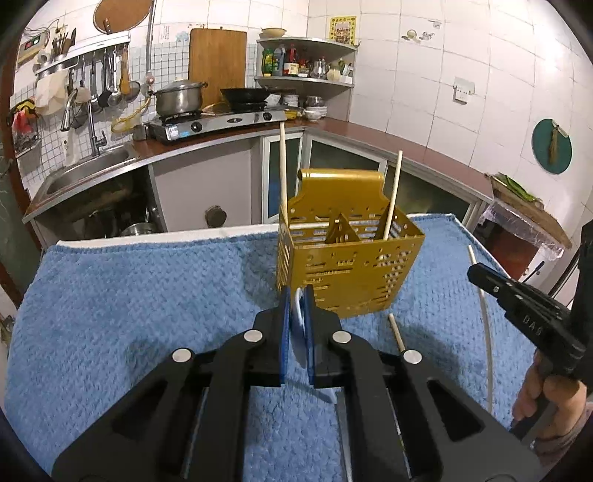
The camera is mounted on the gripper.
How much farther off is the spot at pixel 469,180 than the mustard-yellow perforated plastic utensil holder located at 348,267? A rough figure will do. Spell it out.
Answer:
six hundred forty-six millimetres
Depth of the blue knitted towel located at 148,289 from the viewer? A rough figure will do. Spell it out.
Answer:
two hundred seventy-nine millimetres
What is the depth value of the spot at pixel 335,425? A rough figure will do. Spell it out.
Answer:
one hundred seventy-two millimetres
